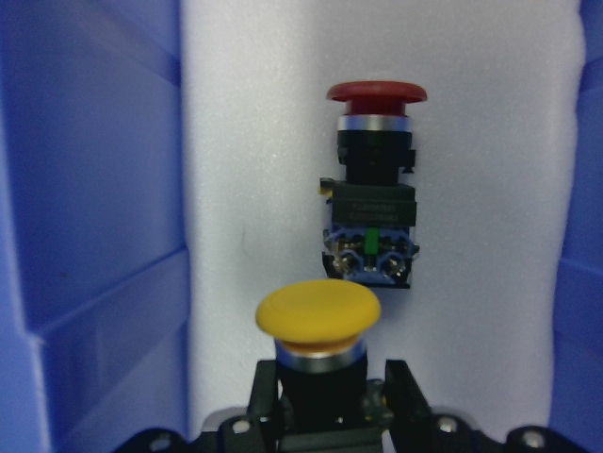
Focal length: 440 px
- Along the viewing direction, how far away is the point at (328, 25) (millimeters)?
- 197 mm
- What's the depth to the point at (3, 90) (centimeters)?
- 11.2 cm
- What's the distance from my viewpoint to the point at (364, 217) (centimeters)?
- 18.3 cm
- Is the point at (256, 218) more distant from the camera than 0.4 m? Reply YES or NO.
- NO
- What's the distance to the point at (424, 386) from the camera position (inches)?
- 8.7 in
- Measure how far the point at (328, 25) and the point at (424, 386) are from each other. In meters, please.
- 0.181 m
